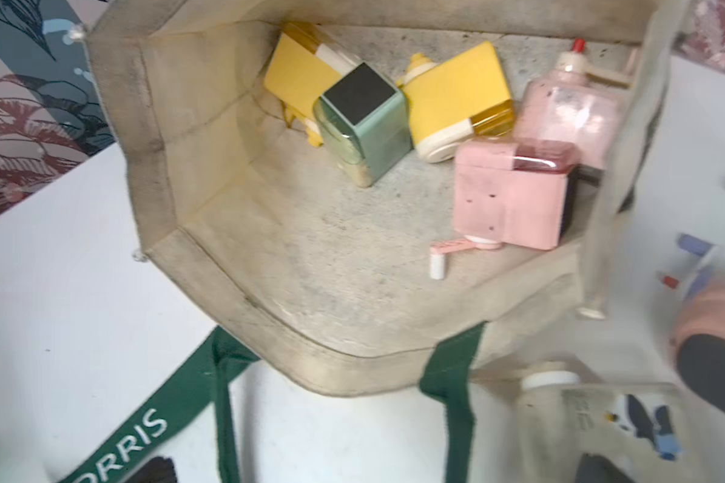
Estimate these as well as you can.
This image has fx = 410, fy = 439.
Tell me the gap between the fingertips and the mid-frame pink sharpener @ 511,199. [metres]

0.219 metres

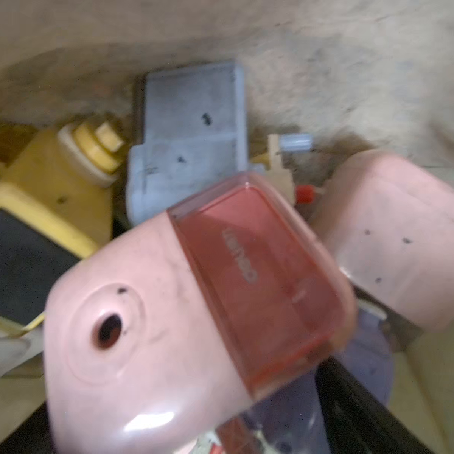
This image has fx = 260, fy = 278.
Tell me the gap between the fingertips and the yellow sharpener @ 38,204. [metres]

0.083 metres

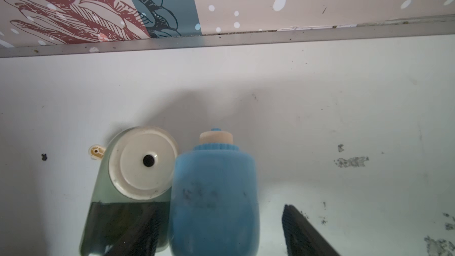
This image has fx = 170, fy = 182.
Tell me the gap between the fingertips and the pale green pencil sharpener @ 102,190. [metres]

0.081 metres

